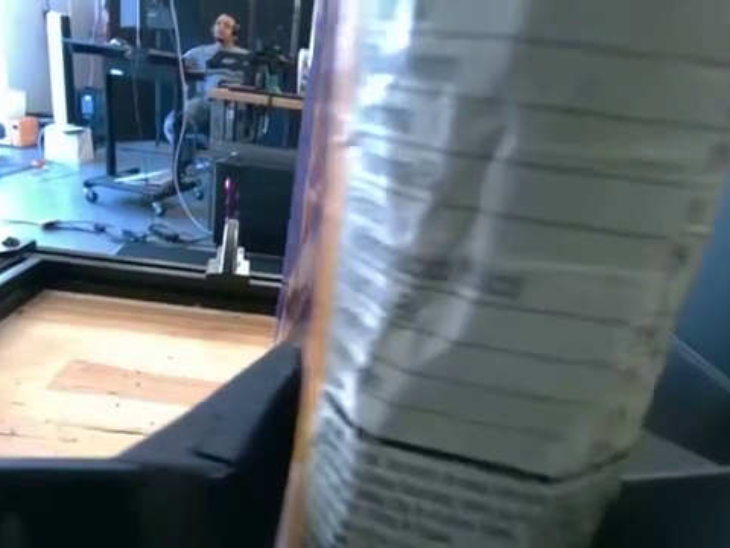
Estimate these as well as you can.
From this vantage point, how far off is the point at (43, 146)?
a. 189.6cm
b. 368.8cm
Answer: b. 368.8cm
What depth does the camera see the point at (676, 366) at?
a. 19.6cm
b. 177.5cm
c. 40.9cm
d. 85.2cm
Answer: a. 19.6cm
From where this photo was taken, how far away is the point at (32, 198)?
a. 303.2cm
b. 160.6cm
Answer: a. 303.2cm
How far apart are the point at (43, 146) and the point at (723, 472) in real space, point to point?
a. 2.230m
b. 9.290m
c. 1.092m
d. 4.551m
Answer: d. 4.551m
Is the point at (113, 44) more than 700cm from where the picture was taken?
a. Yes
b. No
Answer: b. No
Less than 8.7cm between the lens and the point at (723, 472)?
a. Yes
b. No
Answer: a. Yes
